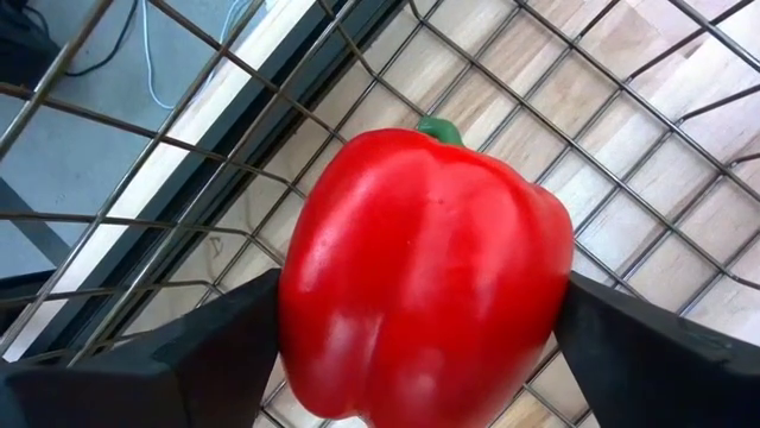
[request] Vertically, in the gripper's view, how far is the red pepper from the jaws' center line?
[reply] 0.016 m up
[request] In this picture, how far from the camera is the red pepper?
[reply] about 0.084 m
